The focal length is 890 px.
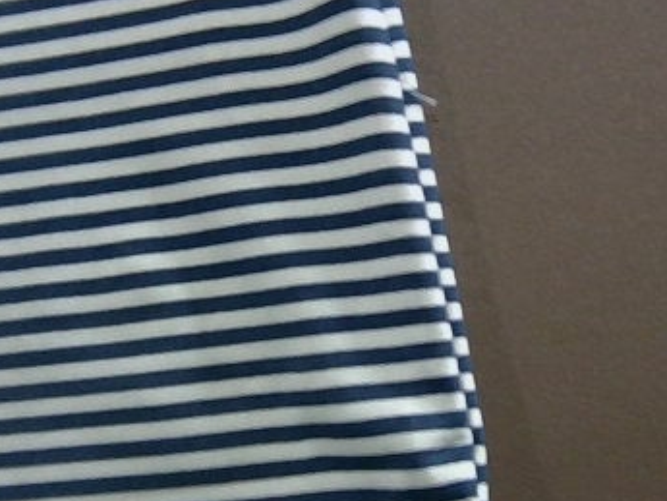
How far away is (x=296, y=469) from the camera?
16.1cm

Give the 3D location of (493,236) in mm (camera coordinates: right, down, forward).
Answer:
(30, -3, 163)

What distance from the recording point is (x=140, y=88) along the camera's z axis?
0.178 metres

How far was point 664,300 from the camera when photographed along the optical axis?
15.7cm

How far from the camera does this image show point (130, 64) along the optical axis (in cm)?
17.9

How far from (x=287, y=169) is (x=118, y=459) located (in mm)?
63

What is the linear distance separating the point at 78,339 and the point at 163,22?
0.064 meters

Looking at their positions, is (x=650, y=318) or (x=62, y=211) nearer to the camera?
(x=650, y=318)

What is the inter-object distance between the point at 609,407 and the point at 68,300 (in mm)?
103

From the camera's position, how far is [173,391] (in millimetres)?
169

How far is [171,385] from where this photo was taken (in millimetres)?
169

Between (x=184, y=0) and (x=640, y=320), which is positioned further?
(x=184, y=0)

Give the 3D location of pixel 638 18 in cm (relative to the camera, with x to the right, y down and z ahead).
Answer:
(5.6, -4.3, 16.4)

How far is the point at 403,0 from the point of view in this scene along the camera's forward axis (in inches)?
6.76

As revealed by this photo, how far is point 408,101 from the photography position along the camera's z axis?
16.9cm

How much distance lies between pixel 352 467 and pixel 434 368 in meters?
0.023

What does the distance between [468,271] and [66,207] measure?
0.079m

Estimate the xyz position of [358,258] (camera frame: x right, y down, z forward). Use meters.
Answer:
(0.005, 0.001, 0.166)

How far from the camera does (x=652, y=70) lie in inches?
6.39

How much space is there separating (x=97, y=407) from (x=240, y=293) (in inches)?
1.36
